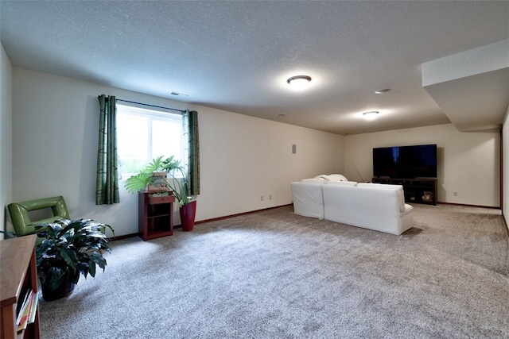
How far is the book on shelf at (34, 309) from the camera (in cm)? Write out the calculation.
Opposite edges: (37, 292), (30, 323)
Real size ≈ 17.6 cm
Size in the image = sqrt((37 - 30)^2 + (323 - 292)^2) = 32 px
Focal length ≈ 230 px
Depth = focal length * real size / size in the image = 230 * 17.6 / 32 = 126.5 cm
